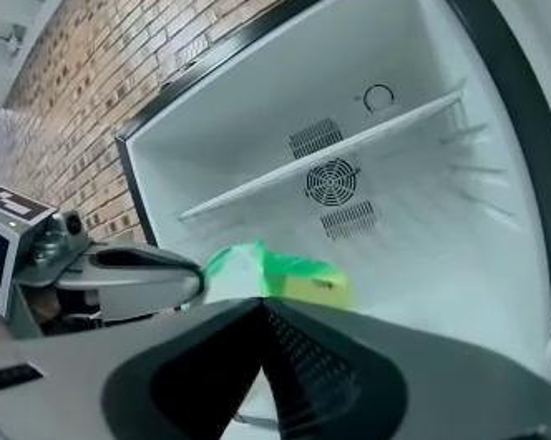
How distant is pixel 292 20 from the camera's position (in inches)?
6.72

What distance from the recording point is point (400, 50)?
0.832ft

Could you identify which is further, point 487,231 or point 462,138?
point 487,231

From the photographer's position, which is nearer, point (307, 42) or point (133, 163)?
point (307, 42)

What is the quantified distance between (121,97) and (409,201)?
88.8cm

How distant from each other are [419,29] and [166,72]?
685 millimetres

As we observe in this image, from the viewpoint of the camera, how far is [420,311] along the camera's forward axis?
0.382m

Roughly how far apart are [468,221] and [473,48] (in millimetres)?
259

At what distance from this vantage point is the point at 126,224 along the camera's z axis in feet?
2.647

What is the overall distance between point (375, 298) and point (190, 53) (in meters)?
0.736

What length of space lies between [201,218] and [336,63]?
28.2 centimetres

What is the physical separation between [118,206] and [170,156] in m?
0.622

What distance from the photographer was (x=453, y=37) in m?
0.131

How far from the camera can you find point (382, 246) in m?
0.387

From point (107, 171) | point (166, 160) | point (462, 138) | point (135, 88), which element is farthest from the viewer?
point (107, 171)

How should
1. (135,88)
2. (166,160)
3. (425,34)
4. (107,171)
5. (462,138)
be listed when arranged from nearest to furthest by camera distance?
(425,34) → (462,138) → (166,160) → (135,88) → (107,171)

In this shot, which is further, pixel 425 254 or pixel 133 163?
pixel 425 254

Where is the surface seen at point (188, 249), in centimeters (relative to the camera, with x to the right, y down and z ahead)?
(-11.7, 4.2, 32.9)

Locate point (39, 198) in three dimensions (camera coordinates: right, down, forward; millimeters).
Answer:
(-1314, -62, 1071)

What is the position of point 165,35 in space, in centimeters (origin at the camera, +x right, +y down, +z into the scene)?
(-33.7, -54.9, 58.5)

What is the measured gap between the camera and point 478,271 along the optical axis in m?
0.325

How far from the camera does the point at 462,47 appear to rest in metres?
0.129

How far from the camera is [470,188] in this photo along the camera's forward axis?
253 millimetres
